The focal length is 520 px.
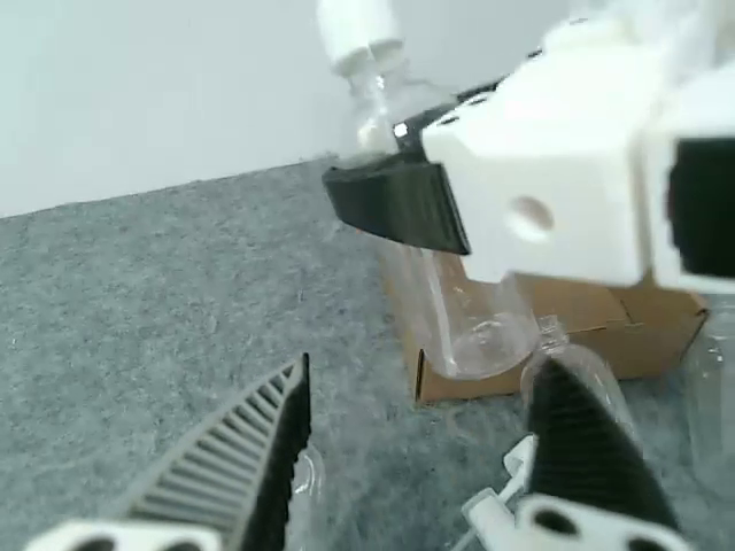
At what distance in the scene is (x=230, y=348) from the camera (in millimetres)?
295

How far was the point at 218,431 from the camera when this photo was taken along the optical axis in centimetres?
9.7

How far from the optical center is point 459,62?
0.477 metres

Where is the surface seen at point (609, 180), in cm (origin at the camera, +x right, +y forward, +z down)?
(3.8, 8.1, -1.6)

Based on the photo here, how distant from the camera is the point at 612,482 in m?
0.080

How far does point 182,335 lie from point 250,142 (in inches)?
9.09

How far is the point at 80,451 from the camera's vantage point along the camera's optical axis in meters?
0.259

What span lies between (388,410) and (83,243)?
263mm

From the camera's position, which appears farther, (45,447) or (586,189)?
(45,447)

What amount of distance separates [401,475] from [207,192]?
0.923 feet

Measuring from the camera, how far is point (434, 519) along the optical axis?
22.7cm

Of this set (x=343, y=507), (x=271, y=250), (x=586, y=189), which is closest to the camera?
(x=586, y=189)

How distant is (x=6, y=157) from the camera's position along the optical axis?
17.17 inches

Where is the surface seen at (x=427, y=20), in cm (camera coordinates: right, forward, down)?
(5.3, 45.2, -22.7)

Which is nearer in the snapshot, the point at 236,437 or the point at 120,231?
the point at 236,437

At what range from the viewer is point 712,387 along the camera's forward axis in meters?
0.262

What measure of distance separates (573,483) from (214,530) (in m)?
0.054
